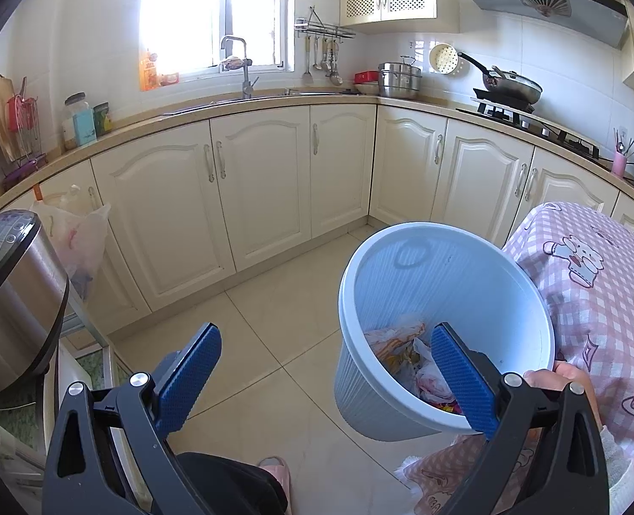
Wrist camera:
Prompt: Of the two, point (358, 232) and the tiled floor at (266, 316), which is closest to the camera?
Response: The tiled floor at (266, 316).

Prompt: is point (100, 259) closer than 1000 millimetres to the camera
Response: Yes.

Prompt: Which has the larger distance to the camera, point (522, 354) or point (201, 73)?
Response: Point (201, 73).

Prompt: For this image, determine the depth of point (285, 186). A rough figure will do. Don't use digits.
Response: One thousand seventy-three millimetres.

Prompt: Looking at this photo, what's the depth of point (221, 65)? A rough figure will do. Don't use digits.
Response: One thousand one millimetres.

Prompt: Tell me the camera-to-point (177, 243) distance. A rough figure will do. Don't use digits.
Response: Eight hundred seventy-seven millimetres.

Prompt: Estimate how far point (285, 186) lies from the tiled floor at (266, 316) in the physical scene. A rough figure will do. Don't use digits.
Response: Five hundred forty-one millimetres.

